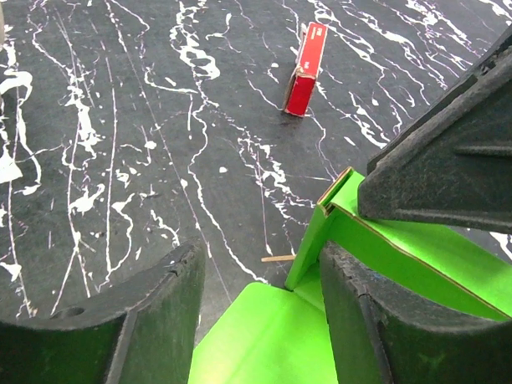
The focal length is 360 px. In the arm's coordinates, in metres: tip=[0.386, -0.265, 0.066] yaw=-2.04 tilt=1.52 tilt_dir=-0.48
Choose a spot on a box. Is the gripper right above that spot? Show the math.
Box: at (301, 84)
Going straight down, the gripper lands at: (241, 293)
Error right in the picture ≈ 0.030 m
Error up in the picture ≈ 0.142 m
Picture right, in the arm's axes = (cos(yaw), sin(yaw)) = (cos(-2.04), sin(-2.04)) = (-0.452, -0.892)
Picture up, in the arm's axes = (-sin(yaw), cos(yaw)) = (0.892, -0.452)
Move = error right × picture right + error up × picture up = 0.030 × (-0.452, -0.892) + 0.142 × (0.892, -0.452) = (0.113, -0.091) m
Goal = tip + move = (0.386, -0.265) + (0.113, -0.091) = (0.499, -0.356) m
Length of the move = √(0.113² + (-0.091)²) = 0.145 m
Lined up (within 0.02 m)? 0.145 ≥ 0.02, so no
